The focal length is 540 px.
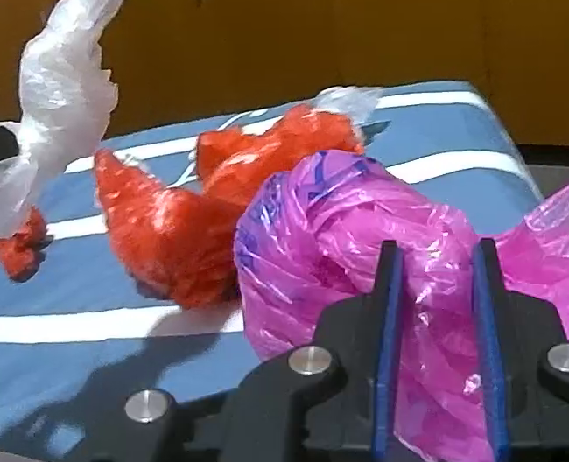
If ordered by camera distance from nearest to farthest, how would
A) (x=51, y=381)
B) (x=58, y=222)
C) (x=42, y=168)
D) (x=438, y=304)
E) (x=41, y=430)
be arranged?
1. (x=438, y=304)
2. (x=42, y=168)
3. (x=41, y=430)
4. (x=51, y=381)
5. (x=58, y=222)

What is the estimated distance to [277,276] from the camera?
138 mm

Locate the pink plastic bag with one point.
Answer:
(406, 246)

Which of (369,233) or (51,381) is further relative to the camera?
(51,381)

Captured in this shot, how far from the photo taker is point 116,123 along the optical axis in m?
1.685

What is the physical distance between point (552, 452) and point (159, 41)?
170.3 cm

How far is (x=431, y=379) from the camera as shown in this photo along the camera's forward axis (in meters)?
0.120

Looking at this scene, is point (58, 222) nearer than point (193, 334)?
No

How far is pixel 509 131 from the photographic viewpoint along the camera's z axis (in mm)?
1181

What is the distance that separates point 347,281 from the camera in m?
0.131

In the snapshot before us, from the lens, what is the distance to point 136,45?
166.8cm

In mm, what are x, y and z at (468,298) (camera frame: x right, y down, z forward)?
(40, 16, 116)

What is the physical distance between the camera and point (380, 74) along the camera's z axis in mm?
1264

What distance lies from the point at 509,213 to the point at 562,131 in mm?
931

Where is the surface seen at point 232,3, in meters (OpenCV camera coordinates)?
(-0.163, -0.595, 1.361)

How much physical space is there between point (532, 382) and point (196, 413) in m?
0.051

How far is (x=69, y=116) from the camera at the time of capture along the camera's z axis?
0.230 metres

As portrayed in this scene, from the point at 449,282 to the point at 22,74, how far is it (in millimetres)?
211
